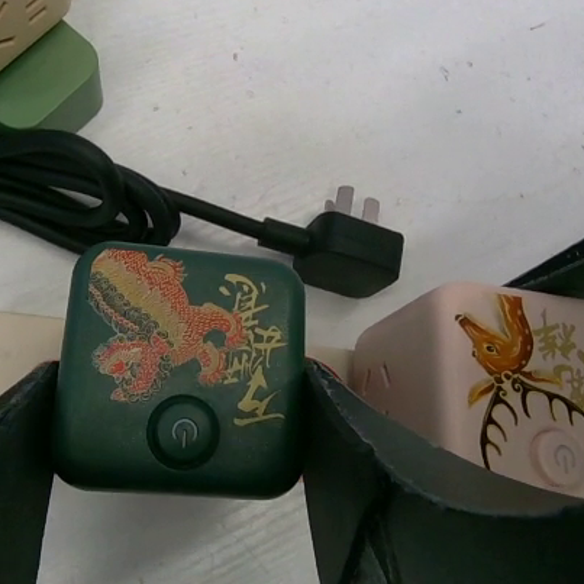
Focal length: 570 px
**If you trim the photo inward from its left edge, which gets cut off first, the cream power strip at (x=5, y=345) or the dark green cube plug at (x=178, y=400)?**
The cream power strip.

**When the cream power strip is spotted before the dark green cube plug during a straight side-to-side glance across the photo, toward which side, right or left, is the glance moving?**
Right.

